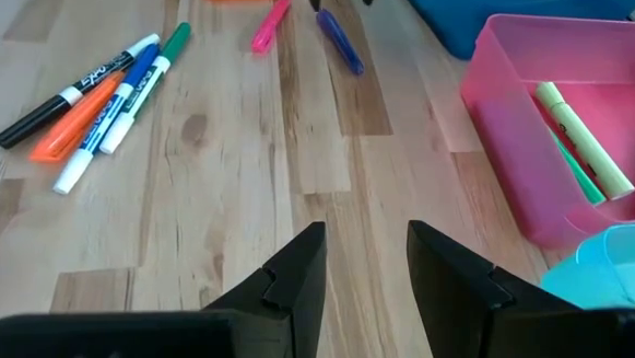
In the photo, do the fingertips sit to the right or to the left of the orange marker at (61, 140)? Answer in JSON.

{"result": "right"}

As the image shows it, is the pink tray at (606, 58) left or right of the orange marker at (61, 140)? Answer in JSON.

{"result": "right"}

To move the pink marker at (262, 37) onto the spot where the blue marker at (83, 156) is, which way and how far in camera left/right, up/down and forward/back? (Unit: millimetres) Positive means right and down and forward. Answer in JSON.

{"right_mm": -97, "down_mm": 108, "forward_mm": -86}

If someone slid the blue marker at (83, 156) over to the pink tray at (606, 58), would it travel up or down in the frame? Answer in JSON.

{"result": "up"}

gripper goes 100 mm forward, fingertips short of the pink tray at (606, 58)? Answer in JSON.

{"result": true}

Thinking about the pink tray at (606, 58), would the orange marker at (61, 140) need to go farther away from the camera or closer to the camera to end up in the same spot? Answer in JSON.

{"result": "farther"}

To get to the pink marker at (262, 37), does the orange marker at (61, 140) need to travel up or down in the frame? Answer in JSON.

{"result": "up"}

